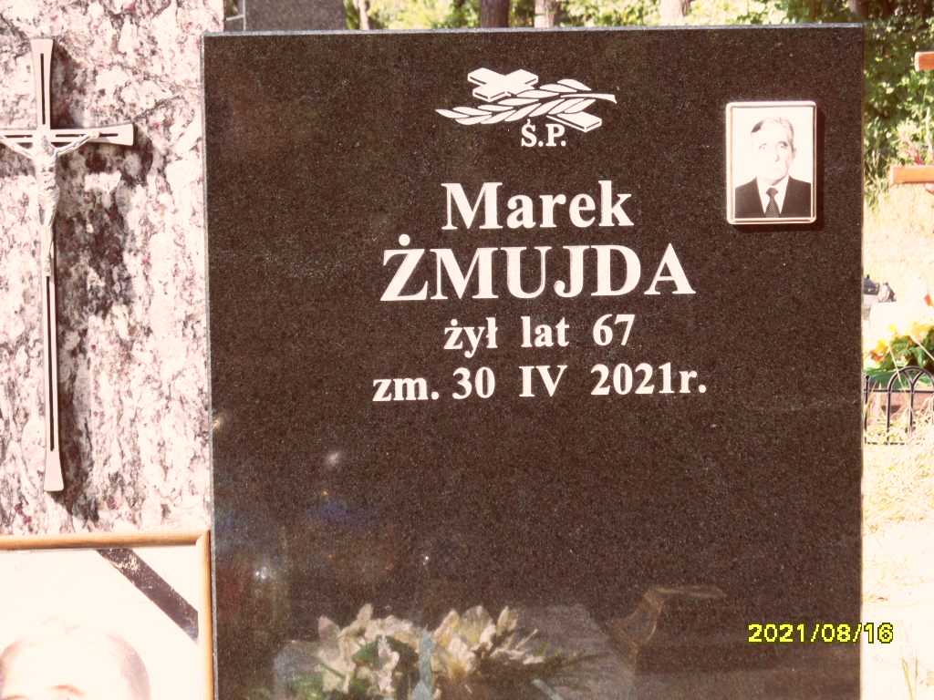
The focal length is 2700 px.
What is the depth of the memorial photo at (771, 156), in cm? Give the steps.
Edge pixels: (771, 101), (771, 224)
True size ≈ 12.2 cm
Size in the image = 224 - 101 = 123 px
Depth = focal length · true size / size in the image = 2700 · 12.2 / 123 = 267.8 cm
